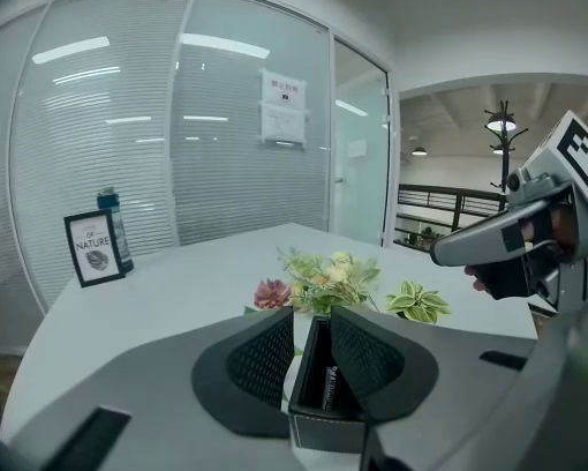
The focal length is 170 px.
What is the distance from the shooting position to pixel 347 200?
1744 millimetres

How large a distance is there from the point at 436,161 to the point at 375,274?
6.17m

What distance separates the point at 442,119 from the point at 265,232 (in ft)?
18.68

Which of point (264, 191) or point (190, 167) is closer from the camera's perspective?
point (190, 167)

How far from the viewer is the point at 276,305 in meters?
0.27

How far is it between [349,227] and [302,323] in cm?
170.2

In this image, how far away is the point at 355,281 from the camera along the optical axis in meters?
0.30

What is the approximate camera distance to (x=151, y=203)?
2.532 ft

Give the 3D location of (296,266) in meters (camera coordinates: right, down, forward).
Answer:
(0.005, 0.061, 0.345)

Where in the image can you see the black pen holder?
(321, 418)

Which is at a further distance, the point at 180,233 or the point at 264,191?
the point at 264,191

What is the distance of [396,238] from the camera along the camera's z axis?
2185 millimetres

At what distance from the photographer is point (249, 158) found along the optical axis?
97.5 centimetres

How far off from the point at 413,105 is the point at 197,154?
5179 millimetres

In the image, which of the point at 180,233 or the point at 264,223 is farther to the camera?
the point at 264,223

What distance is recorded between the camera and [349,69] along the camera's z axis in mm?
1209

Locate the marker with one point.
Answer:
[331,384]

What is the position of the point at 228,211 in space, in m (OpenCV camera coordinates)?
(-0.387, -0.136, 1.003)

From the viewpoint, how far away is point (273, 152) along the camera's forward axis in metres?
1.04
